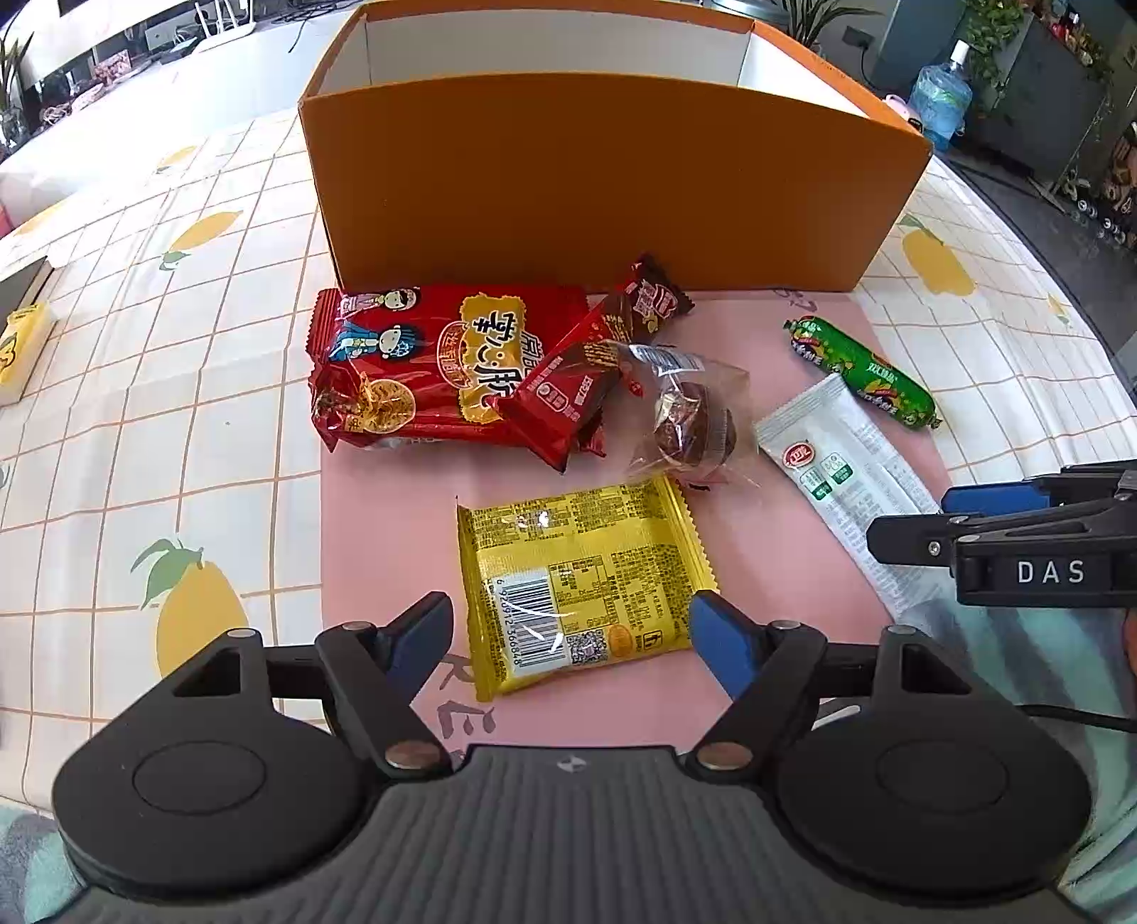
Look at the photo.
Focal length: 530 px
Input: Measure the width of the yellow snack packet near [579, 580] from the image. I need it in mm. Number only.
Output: 82
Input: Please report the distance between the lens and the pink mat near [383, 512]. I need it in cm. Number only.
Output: 18.6
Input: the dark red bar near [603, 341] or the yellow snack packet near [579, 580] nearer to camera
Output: yellow snack packet
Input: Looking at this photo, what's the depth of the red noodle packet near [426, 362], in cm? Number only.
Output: 18.9
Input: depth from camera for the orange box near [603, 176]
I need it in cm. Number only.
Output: 18.9
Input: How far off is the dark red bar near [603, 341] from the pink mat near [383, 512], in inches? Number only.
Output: 4.1
